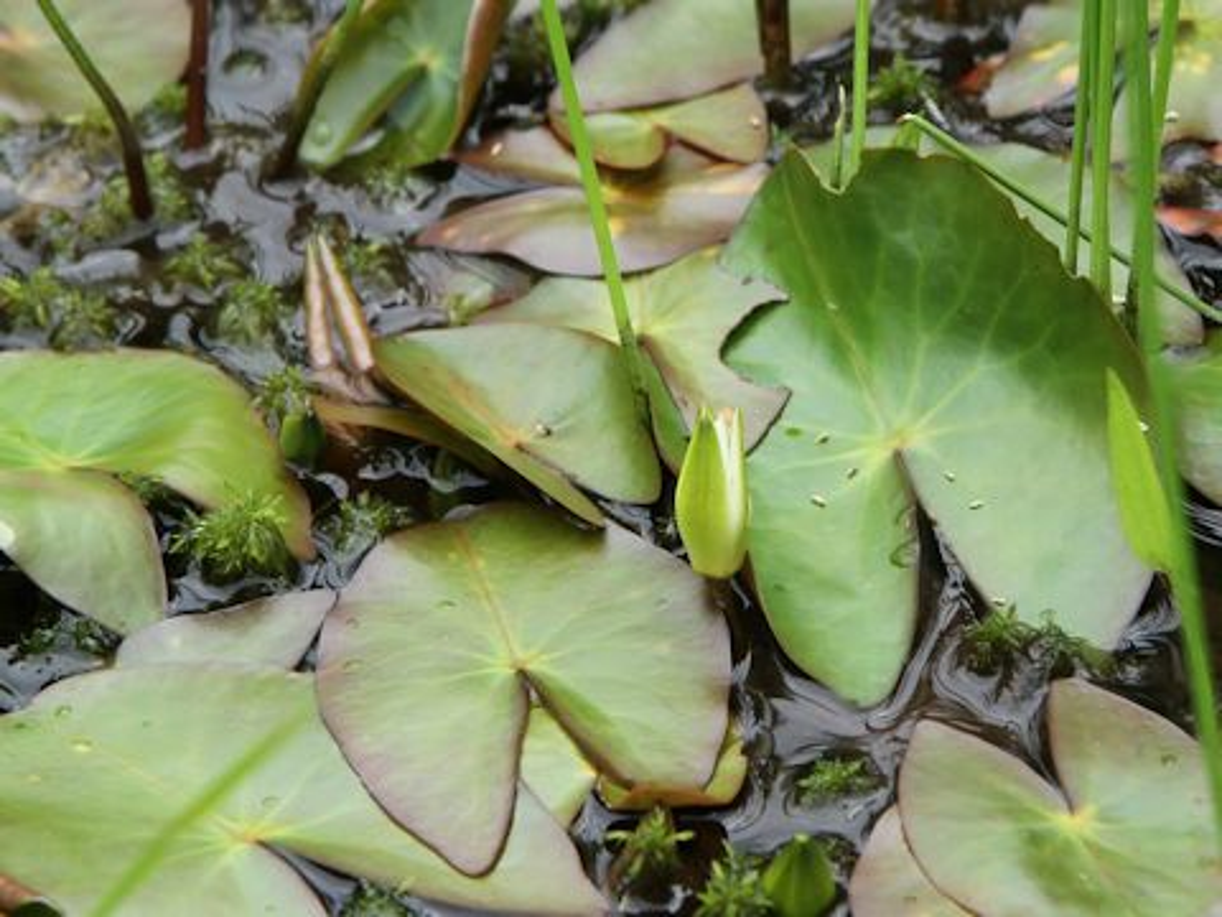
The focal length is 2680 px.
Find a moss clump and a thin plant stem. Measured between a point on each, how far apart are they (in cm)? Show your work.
Moss clump: at (1027, 643), depth ≈ 50.2 cm
Thin plant stem: at (838, 138), depth ≈ 53.8 cm
Gap across the image ≈ 10.4 cm
Depth gap = 53.8 − 50.2 = 3.6 cm
Distance = √(gap across the image² + depth gap²) = √(10.4² + 3.6²) = 11.0 cm
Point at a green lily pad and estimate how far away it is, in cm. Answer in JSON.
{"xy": [925, 416], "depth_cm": 52.1}
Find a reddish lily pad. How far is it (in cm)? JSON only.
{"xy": [512, 653], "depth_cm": 49.5}
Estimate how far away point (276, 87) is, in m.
0.642
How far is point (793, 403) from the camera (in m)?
0.530
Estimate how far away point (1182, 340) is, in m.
0.549
